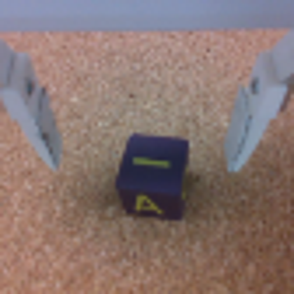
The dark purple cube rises 3.6 centimetres from the table.
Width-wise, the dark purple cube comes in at 3.0 centimetres.
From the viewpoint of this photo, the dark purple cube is 18.7 centimetres away.
